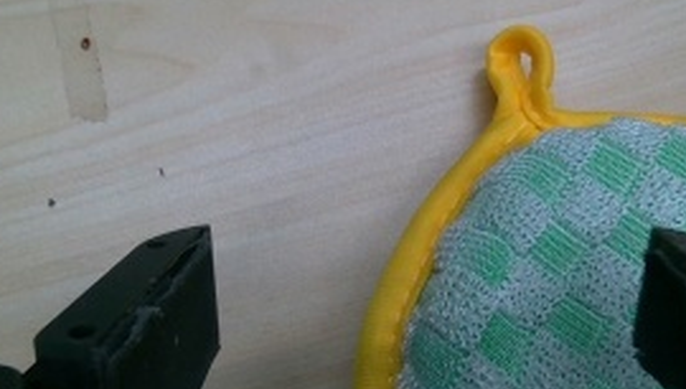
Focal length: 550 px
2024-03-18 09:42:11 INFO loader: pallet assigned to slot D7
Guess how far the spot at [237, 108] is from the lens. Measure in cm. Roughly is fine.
About 15 cm.
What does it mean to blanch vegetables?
Boil briefly, then cool in ice water
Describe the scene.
A padded, checked fabric item with yellow trim and a hanging loop lies on a pale wooden surface. Black gripper fingers show at the lower left and right edge. The wood has a few small dark marks and a faint strip near the top left.
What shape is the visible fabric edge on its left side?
Curved
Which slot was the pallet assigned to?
D7
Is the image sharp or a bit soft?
A bit soft
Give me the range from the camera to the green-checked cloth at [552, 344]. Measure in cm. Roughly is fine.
About 10 cm.
